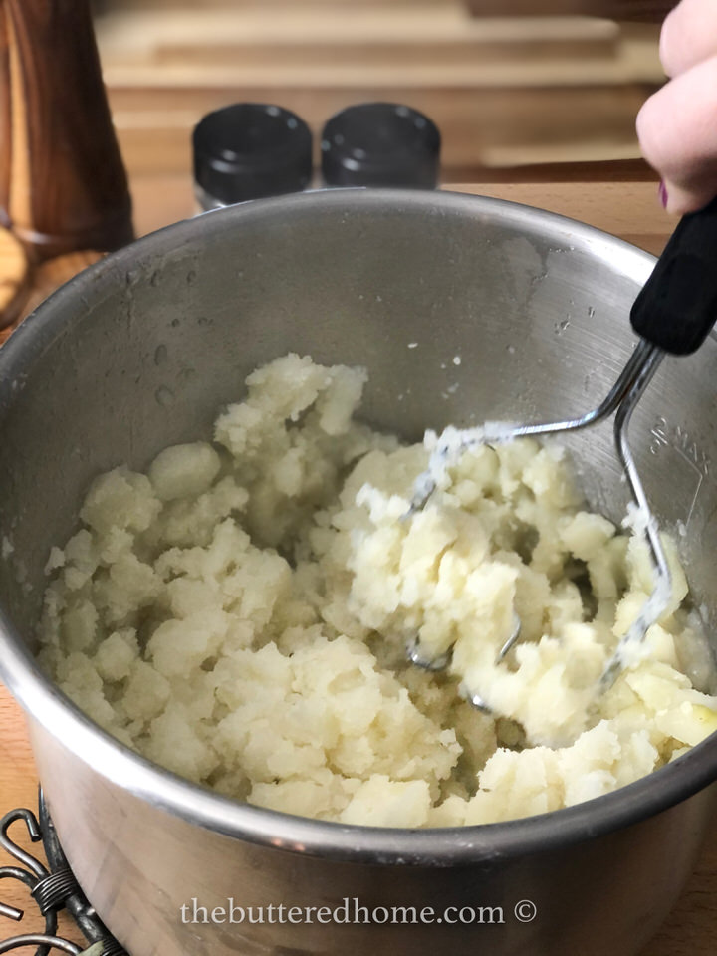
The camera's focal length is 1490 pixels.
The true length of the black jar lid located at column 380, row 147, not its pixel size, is four centimetres.
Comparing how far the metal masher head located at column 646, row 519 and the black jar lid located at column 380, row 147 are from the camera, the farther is the black jar lid.
